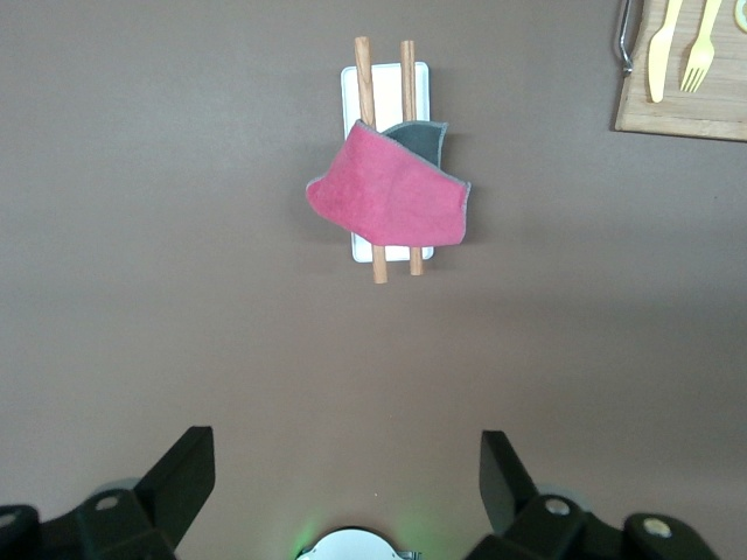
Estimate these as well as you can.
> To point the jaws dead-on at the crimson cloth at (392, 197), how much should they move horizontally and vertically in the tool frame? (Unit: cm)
2.6 cm right, then 12.5 cm up
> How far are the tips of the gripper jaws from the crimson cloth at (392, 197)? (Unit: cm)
33.7 cm
